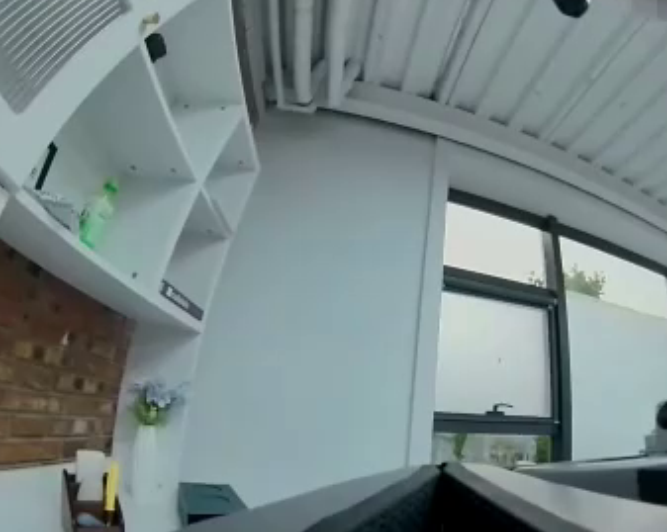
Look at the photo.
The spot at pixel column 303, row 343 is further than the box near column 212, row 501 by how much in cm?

60

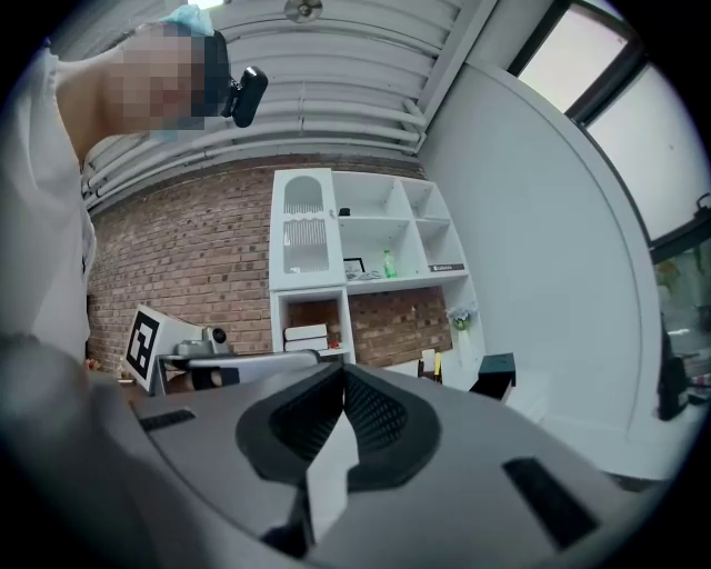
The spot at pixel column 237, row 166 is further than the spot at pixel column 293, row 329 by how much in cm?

47

